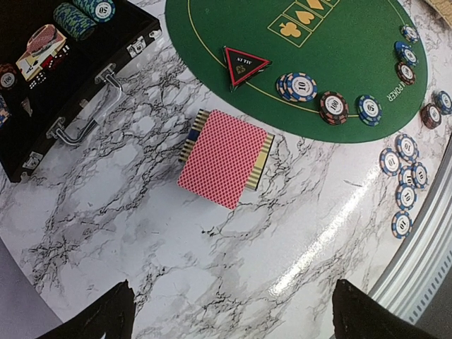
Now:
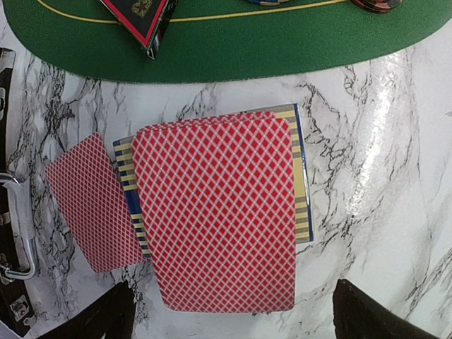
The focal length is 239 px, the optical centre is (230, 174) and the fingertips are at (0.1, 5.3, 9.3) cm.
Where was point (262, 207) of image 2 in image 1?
[241, 161]
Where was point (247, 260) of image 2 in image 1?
[225, 177]
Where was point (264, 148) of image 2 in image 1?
[253, 141]
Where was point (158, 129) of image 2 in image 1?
[221, 113]
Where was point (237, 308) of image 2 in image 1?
[209, 195]
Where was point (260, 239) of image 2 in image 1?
[235, 170]
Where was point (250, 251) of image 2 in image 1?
[228, 174]
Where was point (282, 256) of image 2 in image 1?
[239, 182]
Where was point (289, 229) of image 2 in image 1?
[247, 175]
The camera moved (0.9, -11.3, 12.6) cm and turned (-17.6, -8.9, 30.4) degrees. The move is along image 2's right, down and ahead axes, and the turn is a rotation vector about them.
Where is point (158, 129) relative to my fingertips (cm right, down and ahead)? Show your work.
In image 1: (221, 113)
Lens distortion: small
With the camera's turn undone = (221, 113) rotated by (17.6, 8.9, -30.4) degrees = (204, 35)
Shift in y = 35 − 129 = -94 px
Pixels from centre = 35 − 174 = -139 px
Depth = (focal length × move down − pixels from centre × move ahead) / shift = (239 × (-11.3) − (-139) × 12.6) / (-94) = (-2700.7 − (-1751.4)) / (-94) = -949.3 / (-94) = 10.1 cm
Right of the camera ≈ -3.2 cm
Down from the camera ≈ -2.0 cm
From the fingertips = (right, down, depth) − fingertips = (-3.2, -2.0, 10.1) − (0.1, 5.3, 9.3) = (-3.3, -7.3, 0.8) cm
Would the fingertips close on that exact spot? no
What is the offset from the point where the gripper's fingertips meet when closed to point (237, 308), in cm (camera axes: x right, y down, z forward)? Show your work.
In image 1: (209, 195)
Lens distortion: large, but it mostly cancels out here
With the camera's turn undone = (209, 195) rotated by (17.6, 8.9, -30.4) degrees = (239, 122)
Shift in y = 122 − 308 = -186 px
Pixels from centre = 122 − 174 = -52 px
Depth = (focal length × move down − pixels from centre × move ahead) / shift = (239 × (-11.3) − (-52) × 12.6) / (-186) = (-2700.7 − (-655.2)) / (-186) = -2045.5 / (-186) = 11.0 cm
Right of the camera ≈ 0.4 cm
Down from the camera ≈ 6.9 cm
From the fingertips = (right, down, depth) − fingertips = (0.4, 6.9, 11.0) − (0.1, 5.3, 9.3) = (0.3, 1.6, 1.7) cm
Would the fingertips close on that exact spot? no
